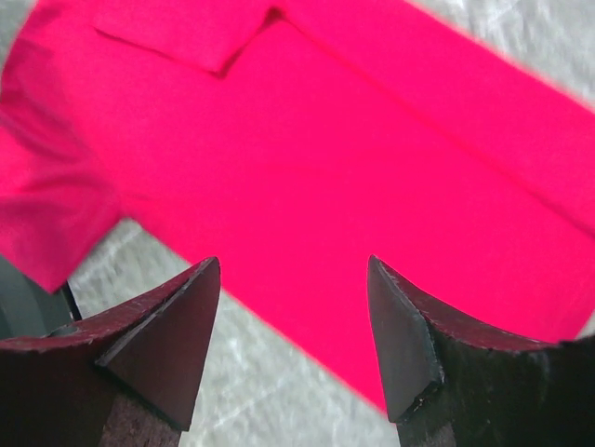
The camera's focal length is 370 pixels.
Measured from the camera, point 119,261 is 37.6 centimetres away.
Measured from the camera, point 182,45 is 39.8 centimetres away.
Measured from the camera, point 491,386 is 5.2 centimetres away.
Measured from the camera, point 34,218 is 38.4 centimetres away.
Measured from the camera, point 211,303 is 14.0 centimetres away.
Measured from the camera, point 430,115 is 36.8 centimetres away.
